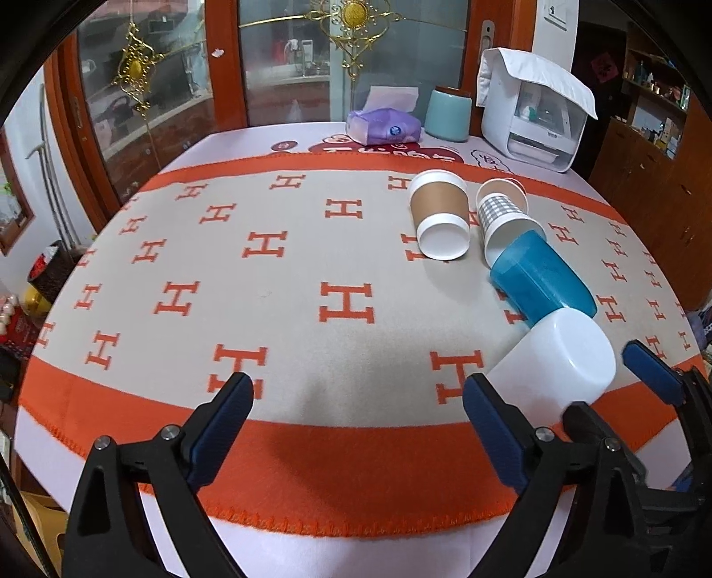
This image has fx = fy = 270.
The estimated depth of point 358,98 from the camera is 606 millimeters.
The estimated depth of point 365,196 from the camera is 354 millimeters.
The estimated depth of point 136,197 from the camera is 387 millimeters.
The estimated depth of point 202,388 from the camera is 183 millimeters.
